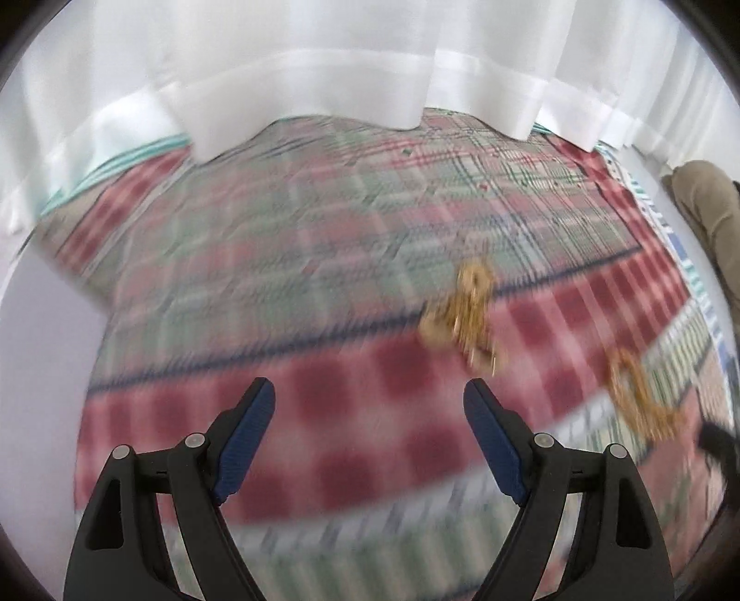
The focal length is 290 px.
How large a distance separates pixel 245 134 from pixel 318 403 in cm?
26.7

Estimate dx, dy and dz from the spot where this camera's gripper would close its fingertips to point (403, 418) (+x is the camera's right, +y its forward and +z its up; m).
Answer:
(0.018, 0.004, -0.021)

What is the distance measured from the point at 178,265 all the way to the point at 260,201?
80 millimetres

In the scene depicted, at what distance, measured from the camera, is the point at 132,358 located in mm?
136

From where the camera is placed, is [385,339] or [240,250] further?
[240,250]

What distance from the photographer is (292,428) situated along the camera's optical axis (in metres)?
0.13

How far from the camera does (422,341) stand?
0.505 feet

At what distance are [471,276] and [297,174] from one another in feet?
0.53

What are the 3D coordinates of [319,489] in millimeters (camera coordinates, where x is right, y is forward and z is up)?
(-23, 115, -88)

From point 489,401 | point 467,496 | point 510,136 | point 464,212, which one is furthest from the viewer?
point 510,136

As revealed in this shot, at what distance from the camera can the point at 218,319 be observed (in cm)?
15.4

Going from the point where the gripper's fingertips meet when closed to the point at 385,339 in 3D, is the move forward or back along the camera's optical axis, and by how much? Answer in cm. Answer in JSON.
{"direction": "forward", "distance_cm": 2.3}

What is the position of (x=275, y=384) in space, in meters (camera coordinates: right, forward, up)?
(-0.048, 0.139, -0.041)

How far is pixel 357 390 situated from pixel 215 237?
147 mm

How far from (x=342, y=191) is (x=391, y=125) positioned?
0.384 feet

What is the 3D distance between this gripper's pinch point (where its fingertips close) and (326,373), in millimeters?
25

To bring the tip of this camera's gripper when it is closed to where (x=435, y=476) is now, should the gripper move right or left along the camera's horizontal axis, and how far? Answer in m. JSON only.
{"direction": "right", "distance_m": 0.034}

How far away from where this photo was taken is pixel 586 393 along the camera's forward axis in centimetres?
13.7

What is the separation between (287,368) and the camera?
0.14 meters

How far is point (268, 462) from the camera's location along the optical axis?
12.0 cm

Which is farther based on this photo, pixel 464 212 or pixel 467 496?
pixel 464 212

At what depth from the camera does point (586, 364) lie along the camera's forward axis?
14.7 cm

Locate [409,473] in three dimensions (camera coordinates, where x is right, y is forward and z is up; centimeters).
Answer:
(2.0, 12.1, -8.1)

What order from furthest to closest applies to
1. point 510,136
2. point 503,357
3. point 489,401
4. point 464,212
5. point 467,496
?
1. point 510,136
2. point 464,212
3. point 503,357
4. point 467,496
5. point 489,401

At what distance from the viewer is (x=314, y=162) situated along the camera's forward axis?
22.4 centimetres

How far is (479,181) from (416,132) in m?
0.09
